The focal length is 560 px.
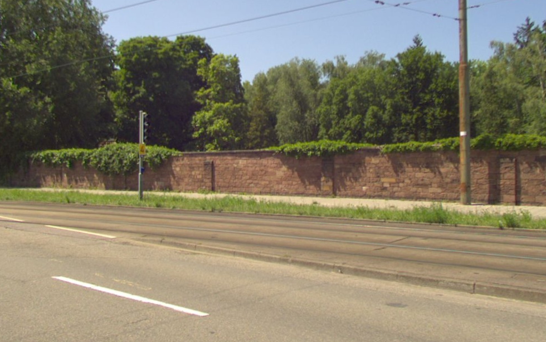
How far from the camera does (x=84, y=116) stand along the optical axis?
1622 inches

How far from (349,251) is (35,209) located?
48.5 feet

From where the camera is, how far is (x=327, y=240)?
11499 millimetres

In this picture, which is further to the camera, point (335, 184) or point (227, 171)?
point (227, 171)

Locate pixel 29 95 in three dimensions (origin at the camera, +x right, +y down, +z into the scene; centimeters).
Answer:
(-1768, -530, 3905)

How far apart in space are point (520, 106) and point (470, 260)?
229ft

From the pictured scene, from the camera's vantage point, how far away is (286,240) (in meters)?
11.4

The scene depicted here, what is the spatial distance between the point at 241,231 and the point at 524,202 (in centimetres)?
1054

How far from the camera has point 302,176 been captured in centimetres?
2393

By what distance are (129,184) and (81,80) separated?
522 inches

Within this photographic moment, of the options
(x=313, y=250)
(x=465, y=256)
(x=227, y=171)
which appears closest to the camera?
(x=465, y=256)

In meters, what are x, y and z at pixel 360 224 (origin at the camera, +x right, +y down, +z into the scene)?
(2.27, 1.37, 14.94)

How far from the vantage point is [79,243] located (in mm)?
10997

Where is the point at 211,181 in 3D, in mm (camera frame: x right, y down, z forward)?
(-3051, 513, 27162)

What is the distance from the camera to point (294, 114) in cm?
7999

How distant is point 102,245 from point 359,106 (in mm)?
61928

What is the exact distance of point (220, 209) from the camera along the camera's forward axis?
18.1 meters

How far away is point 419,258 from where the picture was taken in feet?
30.5

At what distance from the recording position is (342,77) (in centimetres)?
7961

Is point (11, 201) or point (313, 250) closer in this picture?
point (313, 250)

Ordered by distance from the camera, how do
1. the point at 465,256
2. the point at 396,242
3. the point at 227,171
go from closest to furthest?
1. the point at 465,256
2. the point at 396,242
3. the point at 227,171

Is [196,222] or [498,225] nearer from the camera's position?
[498,225]

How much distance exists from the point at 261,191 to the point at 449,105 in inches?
1948
